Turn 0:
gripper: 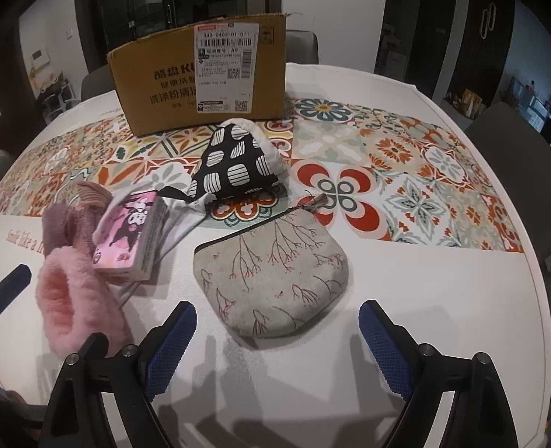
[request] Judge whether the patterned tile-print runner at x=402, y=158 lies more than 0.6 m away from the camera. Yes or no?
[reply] No.
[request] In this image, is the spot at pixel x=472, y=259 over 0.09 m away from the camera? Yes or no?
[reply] Yes.
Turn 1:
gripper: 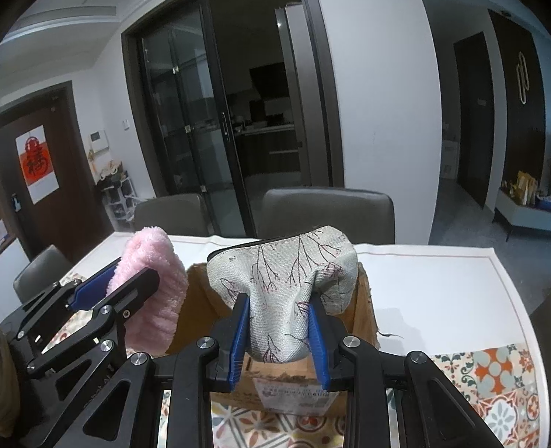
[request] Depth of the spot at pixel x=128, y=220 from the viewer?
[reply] 1.733 m.
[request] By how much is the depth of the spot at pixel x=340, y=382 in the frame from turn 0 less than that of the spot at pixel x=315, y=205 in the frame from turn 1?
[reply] 0.467 m.
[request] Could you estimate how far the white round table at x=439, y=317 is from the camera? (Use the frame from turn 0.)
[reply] 0.131 m.
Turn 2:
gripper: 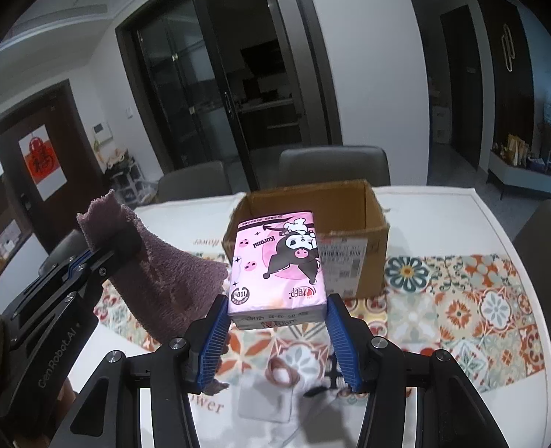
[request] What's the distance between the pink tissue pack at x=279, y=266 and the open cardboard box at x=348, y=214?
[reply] 0.333 m.
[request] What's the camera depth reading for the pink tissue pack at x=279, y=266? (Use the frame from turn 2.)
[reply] 0.112 m.
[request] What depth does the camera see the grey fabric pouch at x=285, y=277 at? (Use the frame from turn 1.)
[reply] 0.126 m.
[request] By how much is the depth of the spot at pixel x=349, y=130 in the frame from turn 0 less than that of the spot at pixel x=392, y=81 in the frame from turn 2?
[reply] 0.711 m.
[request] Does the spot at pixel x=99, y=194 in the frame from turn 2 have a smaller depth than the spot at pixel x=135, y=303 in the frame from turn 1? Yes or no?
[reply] No.
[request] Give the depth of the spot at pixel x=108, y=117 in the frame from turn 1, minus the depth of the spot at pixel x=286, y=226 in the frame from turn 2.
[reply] 1.400 m.
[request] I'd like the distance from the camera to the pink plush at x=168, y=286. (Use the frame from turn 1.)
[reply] 0.144 m.
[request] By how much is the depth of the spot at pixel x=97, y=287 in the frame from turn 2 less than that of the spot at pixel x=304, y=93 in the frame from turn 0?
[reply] 0.289 m.
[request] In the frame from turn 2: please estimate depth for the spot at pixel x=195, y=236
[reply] 0.635 m.
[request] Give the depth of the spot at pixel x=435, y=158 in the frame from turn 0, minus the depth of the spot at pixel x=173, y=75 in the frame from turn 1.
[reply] -1.054 m.
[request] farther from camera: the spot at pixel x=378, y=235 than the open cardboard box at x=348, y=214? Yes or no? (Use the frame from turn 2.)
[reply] No.
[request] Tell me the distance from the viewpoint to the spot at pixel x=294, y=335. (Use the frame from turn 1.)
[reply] 0.102 m.
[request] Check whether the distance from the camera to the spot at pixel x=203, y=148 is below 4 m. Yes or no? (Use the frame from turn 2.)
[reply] Yes.
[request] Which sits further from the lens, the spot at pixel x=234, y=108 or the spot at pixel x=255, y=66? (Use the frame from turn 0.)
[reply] The spot at pixel x=234, y=108.
